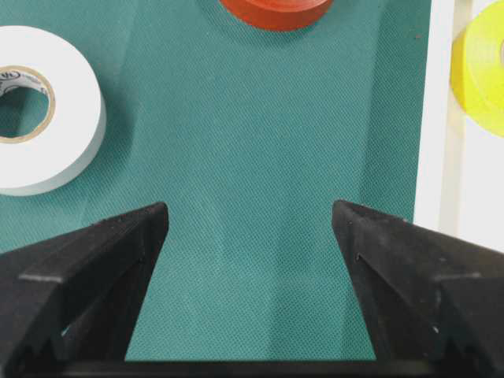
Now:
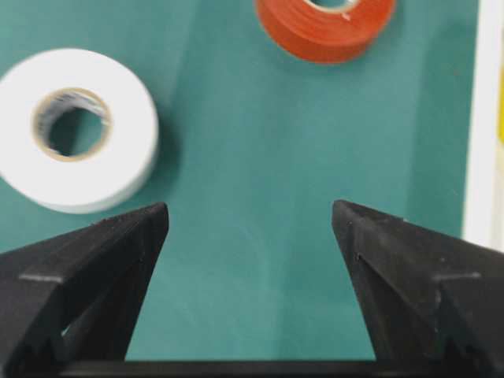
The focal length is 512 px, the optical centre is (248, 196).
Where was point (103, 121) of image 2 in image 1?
[48, 100]
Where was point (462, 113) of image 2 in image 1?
[421, 76]
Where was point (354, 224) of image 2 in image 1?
on the gripper
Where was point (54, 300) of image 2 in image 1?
on the gripper
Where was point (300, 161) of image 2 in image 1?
[255, 132]
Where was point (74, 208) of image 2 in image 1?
[21, 190]
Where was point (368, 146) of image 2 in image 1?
[325, 114]
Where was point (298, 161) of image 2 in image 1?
[253, 132]
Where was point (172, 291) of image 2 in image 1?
hidden
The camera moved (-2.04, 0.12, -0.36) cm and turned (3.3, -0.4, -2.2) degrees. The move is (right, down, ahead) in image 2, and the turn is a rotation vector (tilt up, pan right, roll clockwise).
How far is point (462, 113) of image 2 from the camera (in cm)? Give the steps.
In image 1: (421, 76)
Lens distortion: small
Without the rotation = (421, 76) rotated by (-3.3, 0.4, 2.2) degrees = (427, 113)
Shift in x = 427 - 462 = -35 px
Pixels from centre = 427 - 248 = 179 px
Depth = (focal length * move right - pixels from centre * move ahead) / shift = (512 * (-2.04) - 179 * (-0.36)) / (-35) = (-1044.48 - (-64.44)) / (-35) = -980.04 / (-35) = 28.0 cm
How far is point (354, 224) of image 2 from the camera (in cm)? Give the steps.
In image 1: it moves with the camera, so can't triangulate
Depth by eye ≈ 13.3 cm
